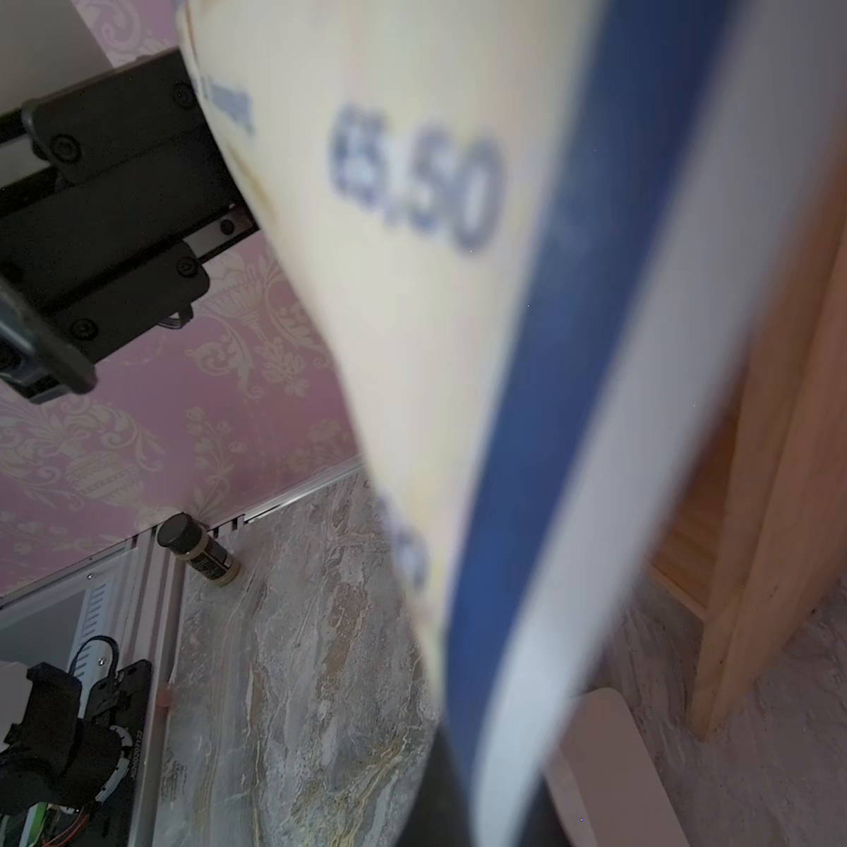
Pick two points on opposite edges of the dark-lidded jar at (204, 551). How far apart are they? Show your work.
Actual span ≈ 10.9 cm
Endpoints: (162, 521), (236, 574)
Span in pixels = √((236 - 162)² + (574 - 521)²) = 91 px
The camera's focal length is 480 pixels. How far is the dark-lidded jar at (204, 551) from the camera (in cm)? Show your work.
Depth = focal length · actual span / span in pixels = 480 · 10.9 / 91 = 57.5 cm
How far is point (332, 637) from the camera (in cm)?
53.4
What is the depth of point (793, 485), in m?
0.173
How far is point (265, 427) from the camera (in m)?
0.700
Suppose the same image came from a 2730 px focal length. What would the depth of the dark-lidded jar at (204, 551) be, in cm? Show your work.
Depth = focal length · actual span / span in pixels = 2730 · 10.9 / 91 = 327.0 cm
